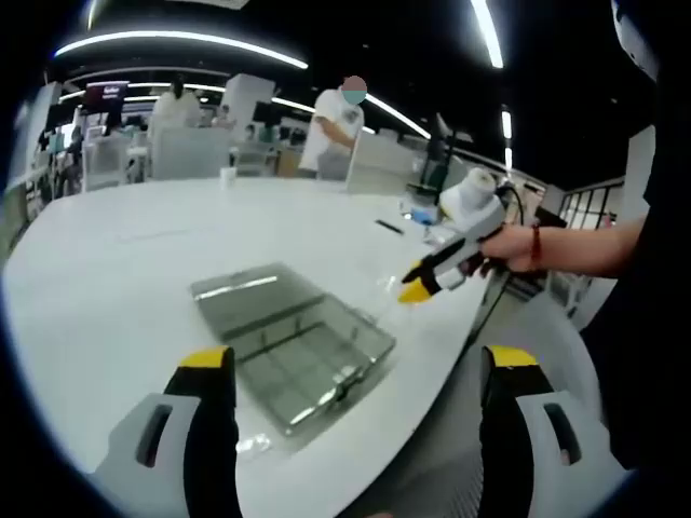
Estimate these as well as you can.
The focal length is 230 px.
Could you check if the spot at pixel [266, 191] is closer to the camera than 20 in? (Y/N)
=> N.
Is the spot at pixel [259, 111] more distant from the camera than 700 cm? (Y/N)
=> N.
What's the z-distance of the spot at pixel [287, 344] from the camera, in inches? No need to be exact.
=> 10 in.
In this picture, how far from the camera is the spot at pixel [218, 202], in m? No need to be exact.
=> 0.65 m.
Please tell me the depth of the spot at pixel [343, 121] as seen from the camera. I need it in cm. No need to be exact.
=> 150 cm.
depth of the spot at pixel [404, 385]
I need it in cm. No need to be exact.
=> 24 cm.
